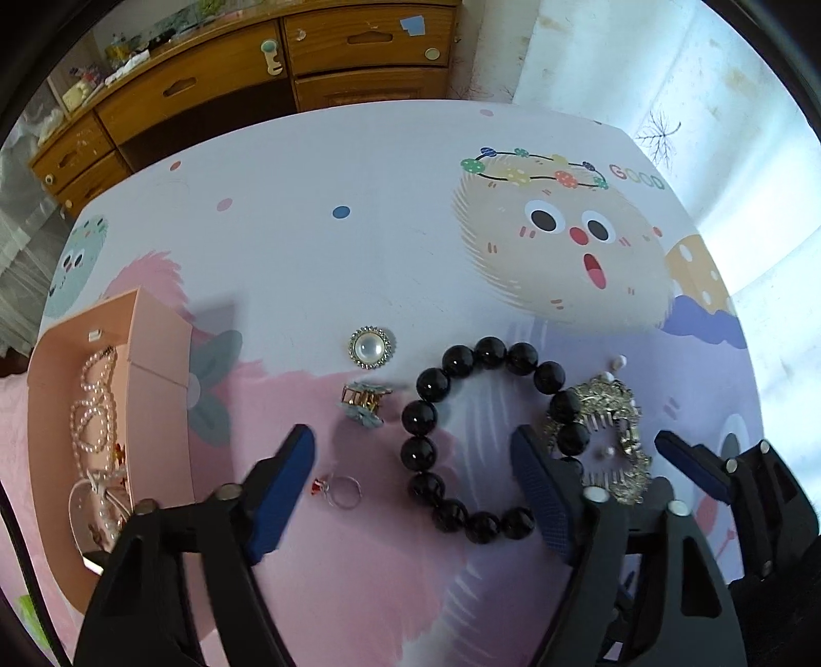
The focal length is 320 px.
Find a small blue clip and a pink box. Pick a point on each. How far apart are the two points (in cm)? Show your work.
Small blue clip: at (362, 403), depth: about 13.3 cm
Pink box: at (159, 379), depth: about 11.3 cm
Offset in the image plane: about 9.7 cm
Depth offset = 13.3 - 11.3 = 2.0 cm
Total distance = sqrt(offset in the image plane^2 + depth offset^2) = sqrt(9.7^2 + 2.0^2) = 9.9 cm
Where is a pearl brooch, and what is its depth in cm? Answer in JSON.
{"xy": [373, 347], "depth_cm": 14.7}
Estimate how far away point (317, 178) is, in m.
0.186
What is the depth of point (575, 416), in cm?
12.2
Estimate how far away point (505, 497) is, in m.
0.129
